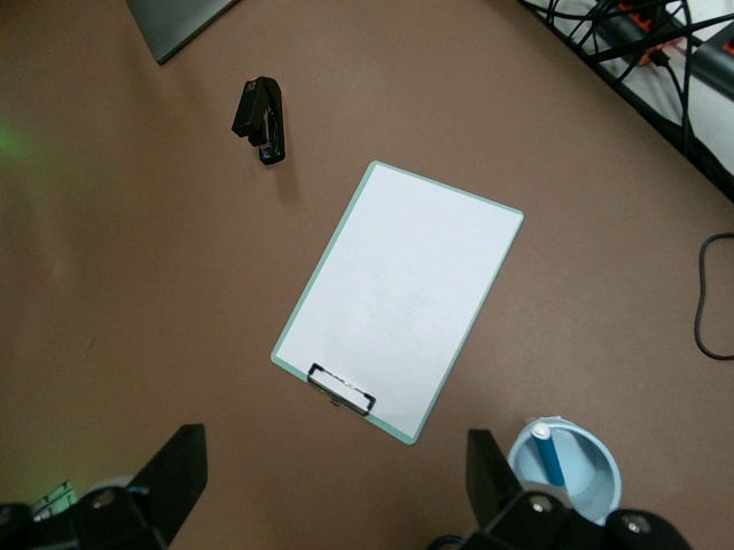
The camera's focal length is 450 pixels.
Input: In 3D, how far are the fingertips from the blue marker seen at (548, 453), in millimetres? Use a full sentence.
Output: The Euclidean distance from the gripper fingertips to the blue marker seen at (548, 453) is 294 mm.
